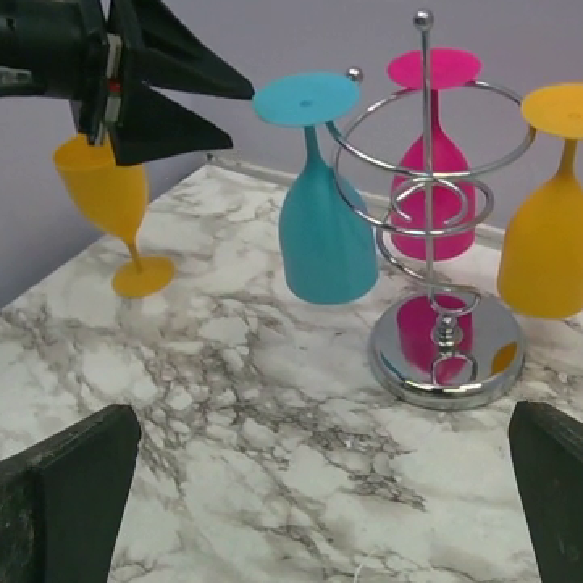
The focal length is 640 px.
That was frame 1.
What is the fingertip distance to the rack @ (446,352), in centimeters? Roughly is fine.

Roughly 45 centimeters.

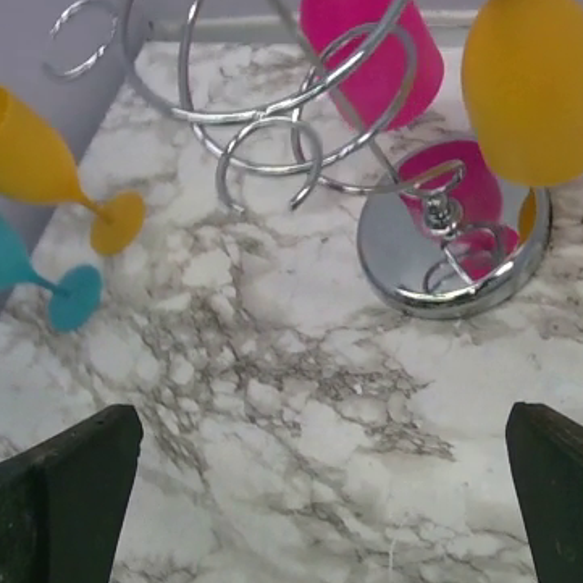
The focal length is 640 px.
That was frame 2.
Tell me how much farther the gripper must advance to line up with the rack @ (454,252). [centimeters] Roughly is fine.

Roughly 25 centimeters.

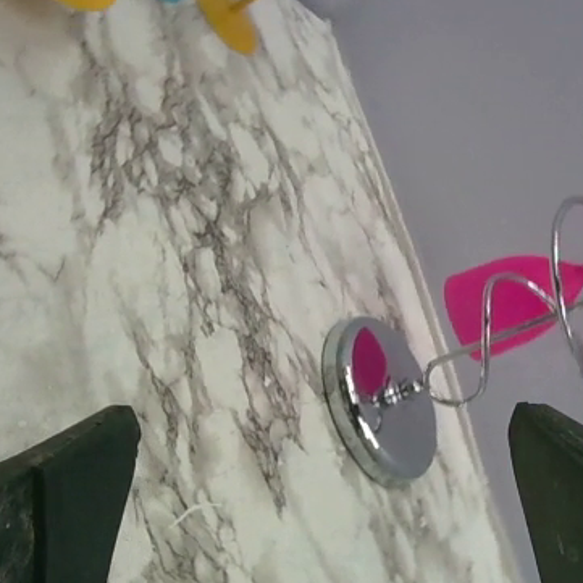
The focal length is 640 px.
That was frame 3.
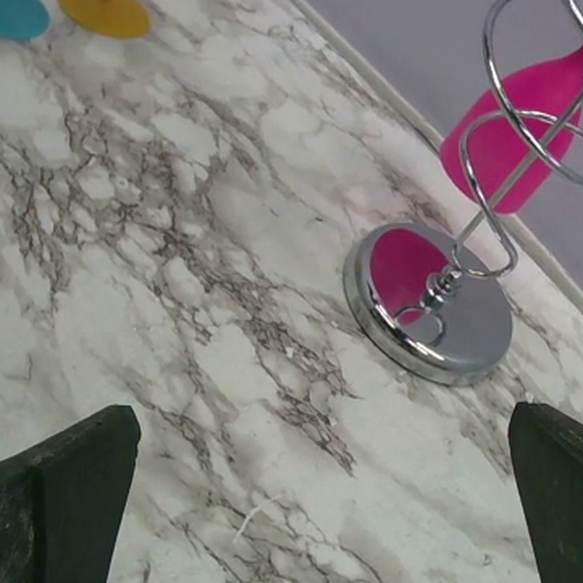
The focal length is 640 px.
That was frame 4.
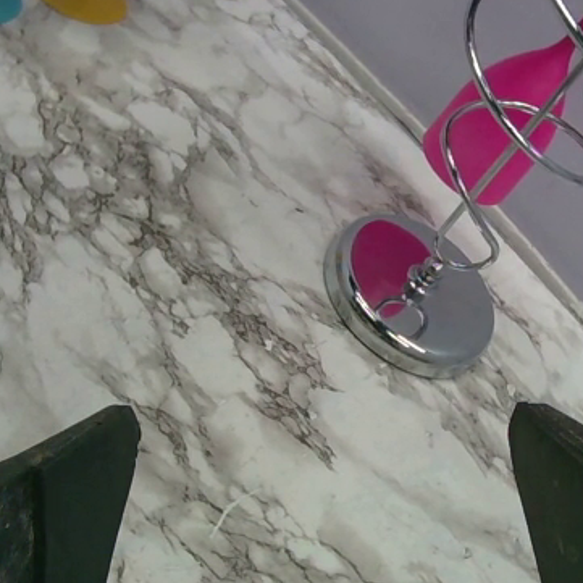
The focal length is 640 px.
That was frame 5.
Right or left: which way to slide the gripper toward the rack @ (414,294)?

Right.

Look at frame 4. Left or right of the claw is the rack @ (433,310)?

Right.

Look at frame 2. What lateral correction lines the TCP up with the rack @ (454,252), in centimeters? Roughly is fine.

8 centimeters to the right.

